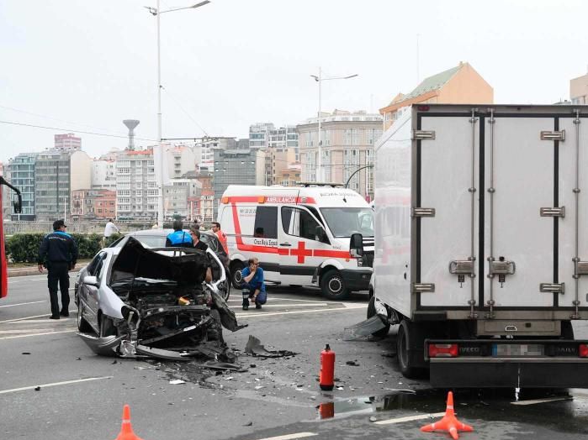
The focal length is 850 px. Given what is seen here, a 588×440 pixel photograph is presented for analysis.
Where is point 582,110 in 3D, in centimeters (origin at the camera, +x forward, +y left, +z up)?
(890, -308, 117)

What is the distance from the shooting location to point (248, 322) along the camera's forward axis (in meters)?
16.2

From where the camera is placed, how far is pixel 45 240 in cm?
1679

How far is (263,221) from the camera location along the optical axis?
22297 millimetres

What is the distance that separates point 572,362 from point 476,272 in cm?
137

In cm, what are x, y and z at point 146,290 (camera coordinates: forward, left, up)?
(1333, 230, -110)

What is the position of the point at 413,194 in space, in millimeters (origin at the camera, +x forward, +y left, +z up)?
(8977, -1275, 274)

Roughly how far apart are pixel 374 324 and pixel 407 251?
4.55 m

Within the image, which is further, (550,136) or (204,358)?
(204,358)

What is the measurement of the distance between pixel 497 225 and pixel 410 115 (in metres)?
1.50

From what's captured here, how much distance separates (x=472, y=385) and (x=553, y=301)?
49.8 inches

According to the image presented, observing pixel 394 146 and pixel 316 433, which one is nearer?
pixel 316 433

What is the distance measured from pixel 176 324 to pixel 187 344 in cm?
37

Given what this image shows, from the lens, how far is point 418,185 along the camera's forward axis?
29.5 feet

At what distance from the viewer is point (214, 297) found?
42.3 feet

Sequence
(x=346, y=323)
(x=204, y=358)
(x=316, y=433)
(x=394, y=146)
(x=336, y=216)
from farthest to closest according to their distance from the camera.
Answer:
(x=336, y=216) > (x=346, y=323) > (x=204, y=358) > (x=394, y=146) > (x=316, y=433)

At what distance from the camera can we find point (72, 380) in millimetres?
10674

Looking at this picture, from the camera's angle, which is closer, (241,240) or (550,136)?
(550,136)

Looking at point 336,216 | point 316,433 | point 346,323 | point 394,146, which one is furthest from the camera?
point 336,216

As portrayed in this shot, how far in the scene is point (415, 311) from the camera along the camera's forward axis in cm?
900

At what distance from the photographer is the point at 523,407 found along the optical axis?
895cm

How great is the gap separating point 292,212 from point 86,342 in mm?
9471

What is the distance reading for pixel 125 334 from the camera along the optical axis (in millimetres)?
12166
